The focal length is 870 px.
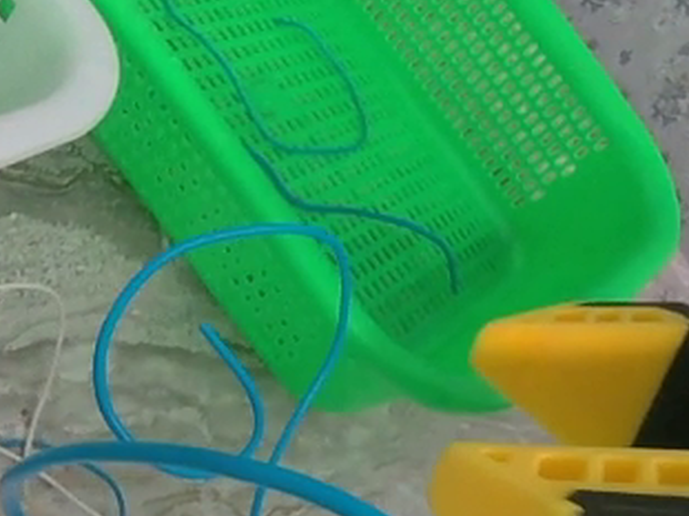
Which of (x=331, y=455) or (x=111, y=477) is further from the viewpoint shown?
(x=331, y=455)

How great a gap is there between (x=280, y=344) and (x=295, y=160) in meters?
0.126

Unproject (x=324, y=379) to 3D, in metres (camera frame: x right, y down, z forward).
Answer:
(-0.007, 0.045, 0.321)

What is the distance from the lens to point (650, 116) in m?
0.699

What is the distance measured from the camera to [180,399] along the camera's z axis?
353 mm

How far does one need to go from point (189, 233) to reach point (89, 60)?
4.05 inches

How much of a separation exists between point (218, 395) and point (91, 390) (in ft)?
0.162

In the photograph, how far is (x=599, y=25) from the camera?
721 millimetres

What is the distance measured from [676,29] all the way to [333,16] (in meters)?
0.309

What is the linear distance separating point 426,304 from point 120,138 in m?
0.167

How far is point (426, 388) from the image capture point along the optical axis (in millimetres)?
291

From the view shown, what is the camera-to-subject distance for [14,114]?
25.3 centimetres

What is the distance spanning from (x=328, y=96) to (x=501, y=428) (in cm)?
20.2

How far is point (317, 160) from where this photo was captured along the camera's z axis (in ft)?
1.495

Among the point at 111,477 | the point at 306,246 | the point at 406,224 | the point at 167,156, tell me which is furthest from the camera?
the point at 406,224

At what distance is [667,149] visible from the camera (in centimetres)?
69.3

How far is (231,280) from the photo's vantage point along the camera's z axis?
1.161 ft

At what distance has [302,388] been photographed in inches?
14.18

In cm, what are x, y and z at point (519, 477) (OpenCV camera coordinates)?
(3.4, 4.3, 16.6)

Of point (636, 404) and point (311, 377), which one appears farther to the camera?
point (311, 377)

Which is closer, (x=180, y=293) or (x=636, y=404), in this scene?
(x=636, y=404)

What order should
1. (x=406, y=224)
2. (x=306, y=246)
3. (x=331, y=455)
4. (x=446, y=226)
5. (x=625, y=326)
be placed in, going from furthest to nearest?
(x=446, y=226)
(x=406, y=224)
(x=331, y=455)
(x=306, y=246)
(x=625, y=326)

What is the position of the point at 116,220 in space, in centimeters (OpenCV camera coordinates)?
(-9.3, -1.5, 38.1)
